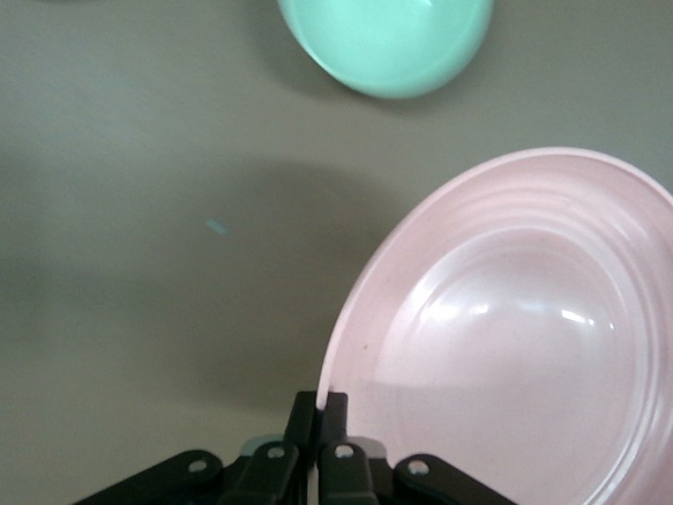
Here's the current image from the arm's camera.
Q1. The spot at (477, 161) or the spot at (388, 258): which one is farther away from the camera? Tell me briefly.
A1. Probably the spot at (477, 161).

